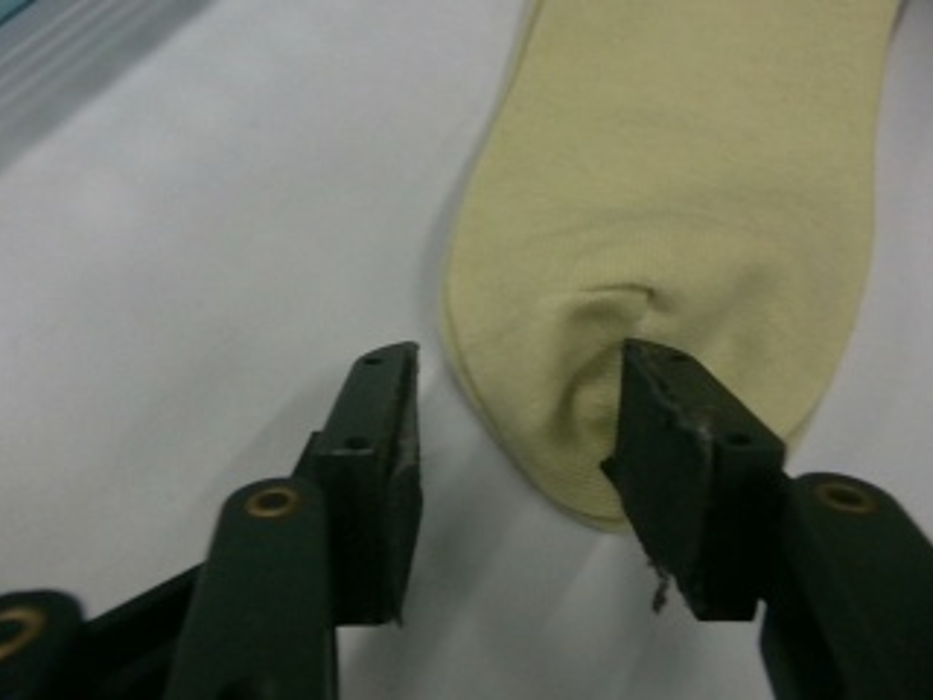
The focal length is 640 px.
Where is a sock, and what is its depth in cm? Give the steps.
Position in the image: (663, 226)
Opposite edges: (457, 234), (863, 275)
Size in the image = sqrt((863 - 457)^2 + (275 - 234)^2) = 408 px
Real size: about 8.4 cm
Depth = focal length * real size / size in the image = 640 * 8.4 / 408 = 13.2 cm
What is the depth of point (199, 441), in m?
0.109
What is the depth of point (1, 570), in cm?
9.9
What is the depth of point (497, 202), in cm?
12.8
